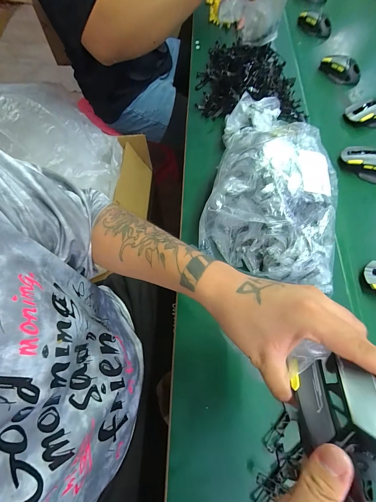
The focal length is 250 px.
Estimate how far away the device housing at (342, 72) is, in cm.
64.4
